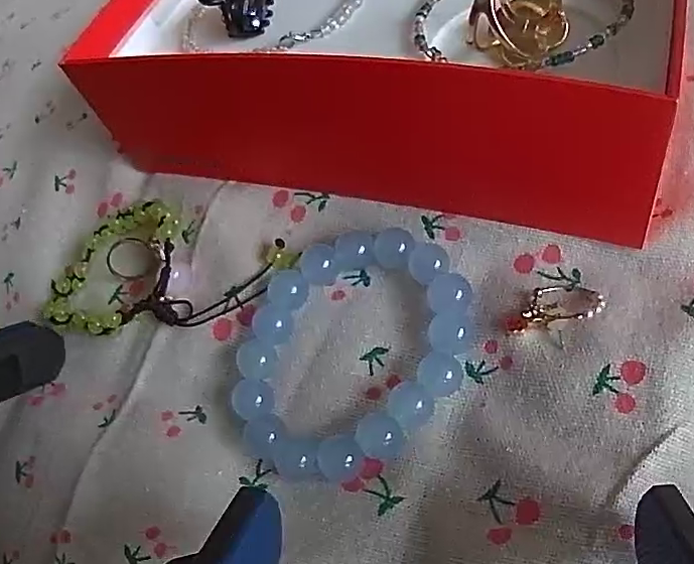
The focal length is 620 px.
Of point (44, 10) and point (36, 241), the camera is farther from point (44, 10).
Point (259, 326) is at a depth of seven inches.
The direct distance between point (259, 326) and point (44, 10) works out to eleven inches.
